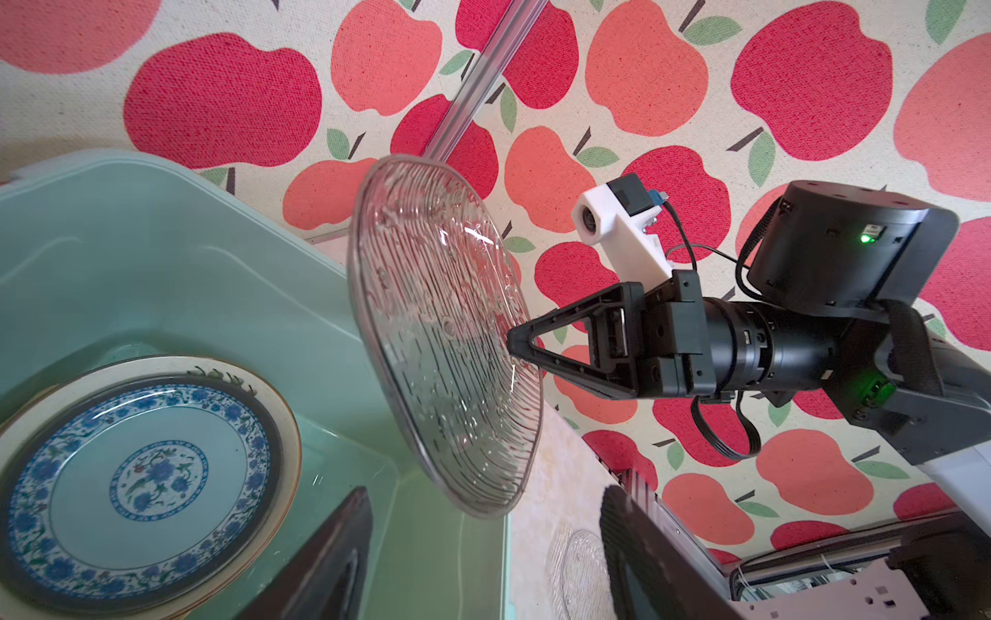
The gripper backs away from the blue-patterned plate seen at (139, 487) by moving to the right.
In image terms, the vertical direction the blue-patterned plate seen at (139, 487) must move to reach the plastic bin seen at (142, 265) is up.
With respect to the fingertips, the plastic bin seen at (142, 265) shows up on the left side of the frame.
